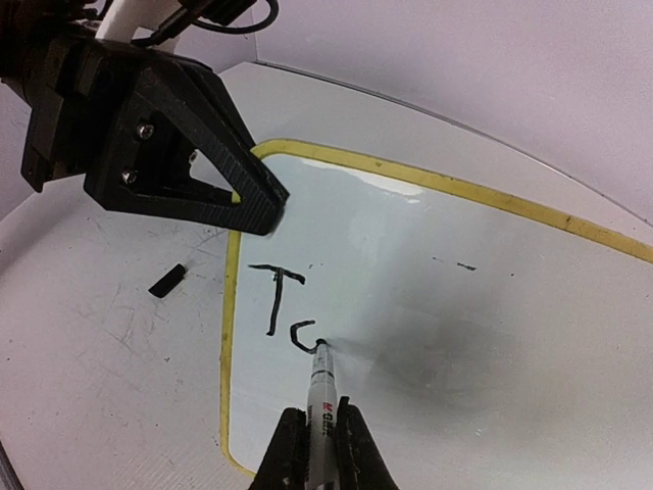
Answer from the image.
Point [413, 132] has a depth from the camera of 48.3 cm.
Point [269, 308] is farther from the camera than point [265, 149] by 2.2 cm.
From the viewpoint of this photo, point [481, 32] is 41.0 cm away.
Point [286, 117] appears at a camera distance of 51.8 cm.
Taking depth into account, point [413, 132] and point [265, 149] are 40.7 cm apart.
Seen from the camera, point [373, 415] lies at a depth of 14.9 cm.
